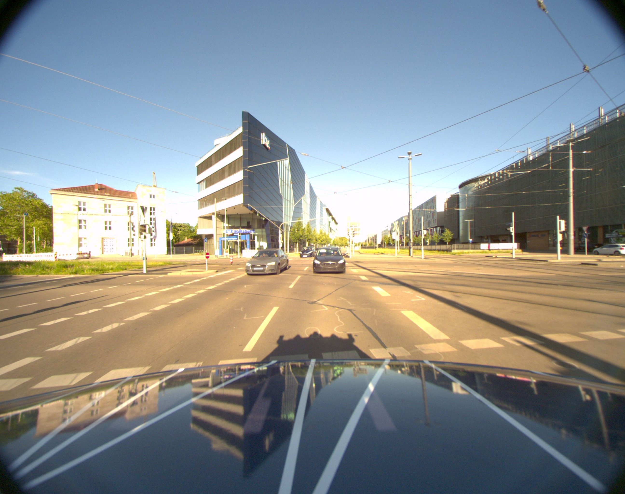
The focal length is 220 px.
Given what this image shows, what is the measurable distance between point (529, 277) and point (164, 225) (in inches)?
2393

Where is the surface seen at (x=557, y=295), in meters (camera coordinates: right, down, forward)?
(7.52, 1.41, 6.78)

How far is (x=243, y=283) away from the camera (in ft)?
33.1

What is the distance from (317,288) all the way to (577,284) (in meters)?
10.1

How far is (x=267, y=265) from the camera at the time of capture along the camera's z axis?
37.1 feet

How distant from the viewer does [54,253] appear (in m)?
38.0

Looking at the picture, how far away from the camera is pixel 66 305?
7.07m

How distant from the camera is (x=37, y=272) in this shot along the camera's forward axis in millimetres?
15371

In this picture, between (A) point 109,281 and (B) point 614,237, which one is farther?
(B) point 614,237

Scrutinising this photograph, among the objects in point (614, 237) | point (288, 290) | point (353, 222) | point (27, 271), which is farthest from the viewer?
point (614, 237)

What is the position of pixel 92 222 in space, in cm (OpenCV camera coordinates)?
(-4423, -528, 4393)

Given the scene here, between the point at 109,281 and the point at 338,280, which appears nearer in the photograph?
the point at 338,280

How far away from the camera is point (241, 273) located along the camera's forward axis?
13503 mm

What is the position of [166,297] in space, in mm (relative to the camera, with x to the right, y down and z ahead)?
(-5178, 1689, 7742)

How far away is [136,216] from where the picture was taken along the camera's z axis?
48567 mm

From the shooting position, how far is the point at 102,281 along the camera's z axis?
11.9 meters

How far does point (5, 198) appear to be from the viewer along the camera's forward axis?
5135 centimetres

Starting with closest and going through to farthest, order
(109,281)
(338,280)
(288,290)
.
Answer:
(288,290)
(338,280)
(109,281)

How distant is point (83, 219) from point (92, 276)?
43511mm

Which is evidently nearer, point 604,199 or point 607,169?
point 604,199

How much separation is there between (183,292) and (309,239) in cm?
4462

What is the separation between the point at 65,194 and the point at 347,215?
5272cm

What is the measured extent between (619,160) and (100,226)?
3819 inches
